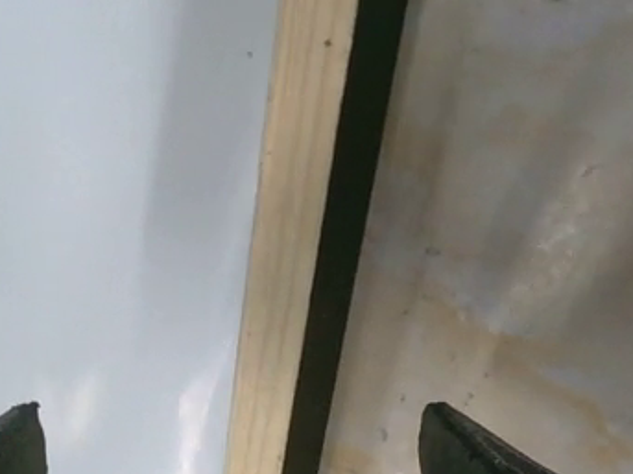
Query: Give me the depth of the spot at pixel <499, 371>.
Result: 16.2 cm, roughly.
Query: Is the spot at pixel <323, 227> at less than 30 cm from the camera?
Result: Yes
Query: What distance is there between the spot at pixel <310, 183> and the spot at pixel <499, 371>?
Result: 5.5 cm or so.
